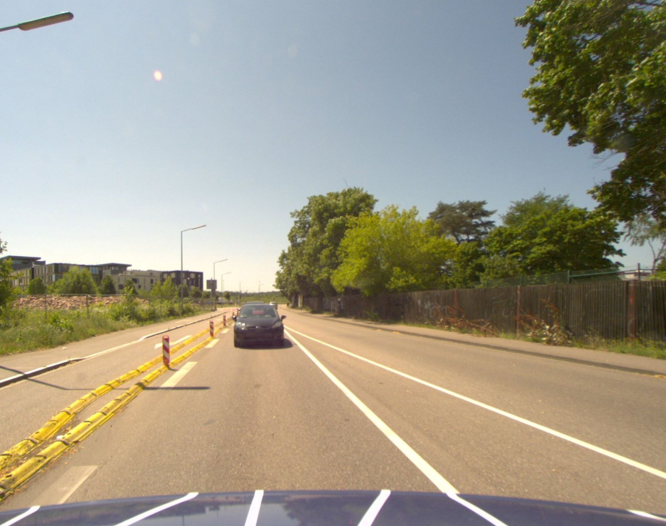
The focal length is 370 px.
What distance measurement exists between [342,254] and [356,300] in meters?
4.25

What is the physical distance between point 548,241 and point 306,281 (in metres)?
40.4

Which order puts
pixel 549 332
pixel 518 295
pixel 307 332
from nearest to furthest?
pixel 549 332 → pixel 518 295 → pixel 307 332

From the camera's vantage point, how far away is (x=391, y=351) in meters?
12.7

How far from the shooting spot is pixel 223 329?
20.5 metres

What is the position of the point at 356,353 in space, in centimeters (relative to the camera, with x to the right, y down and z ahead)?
(61, 279, 1158)

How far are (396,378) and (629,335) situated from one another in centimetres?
811

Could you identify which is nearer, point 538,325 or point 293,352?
point 293,352

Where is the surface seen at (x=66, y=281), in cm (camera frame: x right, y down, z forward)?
(-5339, 336, 6599)

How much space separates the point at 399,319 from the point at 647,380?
55.0ft

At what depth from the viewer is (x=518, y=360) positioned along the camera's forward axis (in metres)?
11.7

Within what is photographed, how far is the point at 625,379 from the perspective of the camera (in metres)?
9.08

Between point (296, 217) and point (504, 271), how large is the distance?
31270 mm

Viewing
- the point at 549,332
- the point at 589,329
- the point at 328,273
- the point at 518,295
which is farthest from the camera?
the point at 328,273

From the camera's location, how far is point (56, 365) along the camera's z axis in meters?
8.12

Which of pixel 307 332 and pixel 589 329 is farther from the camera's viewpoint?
pixel 307 332

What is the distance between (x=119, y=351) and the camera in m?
11.6

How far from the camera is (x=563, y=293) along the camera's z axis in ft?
47.2

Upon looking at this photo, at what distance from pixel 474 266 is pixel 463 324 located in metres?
49.4

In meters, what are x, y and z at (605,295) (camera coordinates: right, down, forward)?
(7.89, 1.10, 12.99)

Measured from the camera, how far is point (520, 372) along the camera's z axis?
377 inches

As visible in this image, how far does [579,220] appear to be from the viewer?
2533 inches

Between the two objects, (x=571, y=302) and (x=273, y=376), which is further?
(x=571, y=302)
